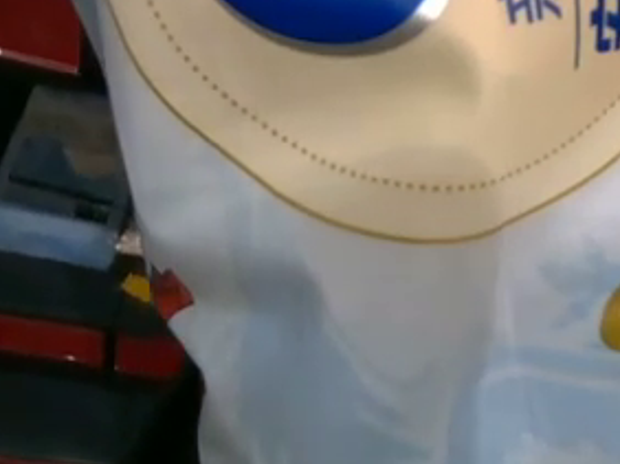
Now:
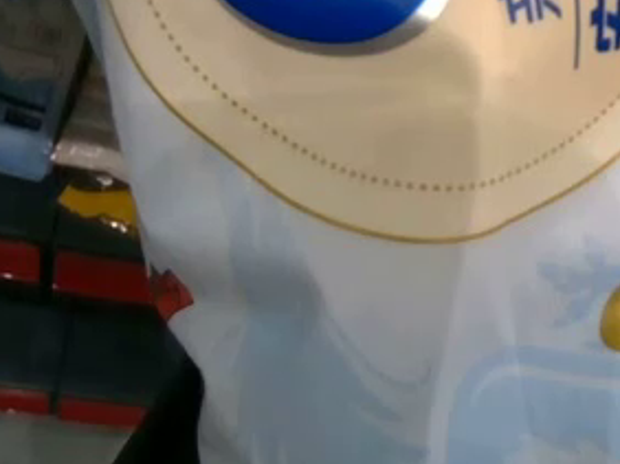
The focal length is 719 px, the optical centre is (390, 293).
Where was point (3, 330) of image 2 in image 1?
[67, 408]
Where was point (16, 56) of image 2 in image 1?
[87, 156]
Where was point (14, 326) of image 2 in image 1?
[77, 404]
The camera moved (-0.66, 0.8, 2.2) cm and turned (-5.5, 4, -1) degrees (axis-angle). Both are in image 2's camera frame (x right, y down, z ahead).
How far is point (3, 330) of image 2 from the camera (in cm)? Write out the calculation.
Same point in image 1: (67, 408)
Lens distortion: small
Without the rotation = (67, 408) rotated by (5.5, -4, 1) degrees = (7, 335)
Shift in y = 335 - 330 = 5 px, too small to triangulate
Estimated depth: about 97.0 cm
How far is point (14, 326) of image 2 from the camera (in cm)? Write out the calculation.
Same point in image 1: (77, 404)
Lens distortion: small
Without the rotation = (77, 404) rotated by (5.5, -4, 1) degrees = (17, 331)
Shift in y = 331 - 326 = 5 px, too small to triangulate
Estimated depth: about 97.6 cm
